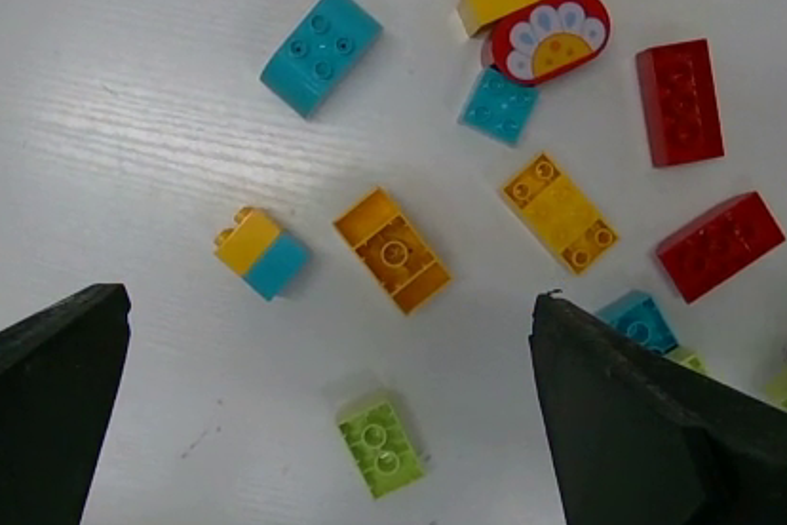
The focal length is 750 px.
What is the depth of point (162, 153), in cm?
41.0
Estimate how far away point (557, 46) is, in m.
0.382
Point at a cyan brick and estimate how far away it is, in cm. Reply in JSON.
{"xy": [337, 31], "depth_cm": 37.3}
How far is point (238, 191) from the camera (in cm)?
41.2
